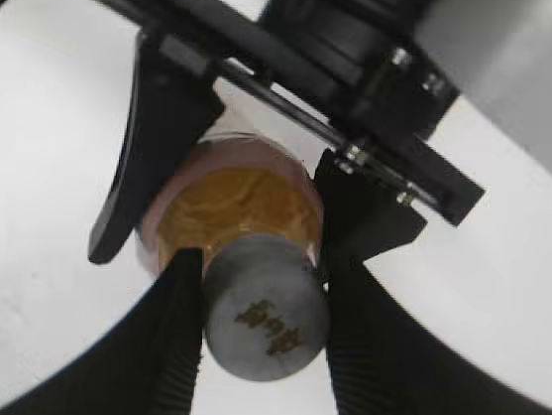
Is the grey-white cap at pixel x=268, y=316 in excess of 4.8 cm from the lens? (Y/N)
Y
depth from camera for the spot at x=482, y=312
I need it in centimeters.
40.0
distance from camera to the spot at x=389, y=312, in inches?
3.6
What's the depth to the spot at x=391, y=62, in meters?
0.113
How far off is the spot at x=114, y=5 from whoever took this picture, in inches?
4.8
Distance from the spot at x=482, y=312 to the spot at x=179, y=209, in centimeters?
33.8
